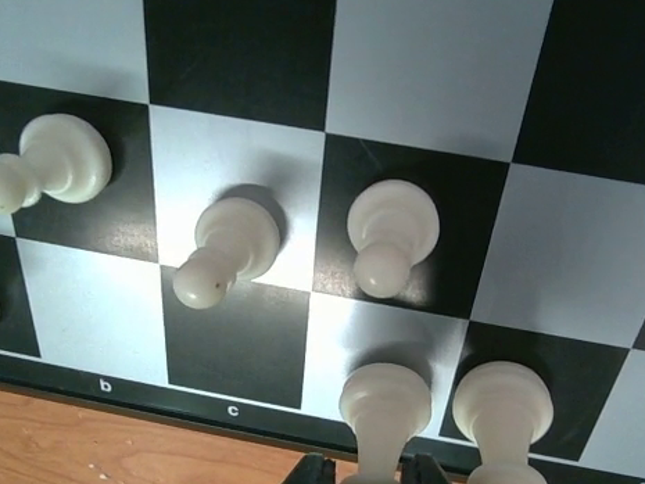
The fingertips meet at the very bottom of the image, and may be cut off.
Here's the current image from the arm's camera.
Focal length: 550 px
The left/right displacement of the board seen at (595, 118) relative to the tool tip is 35mm right.
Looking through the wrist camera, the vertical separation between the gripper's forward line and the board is 58mm up.
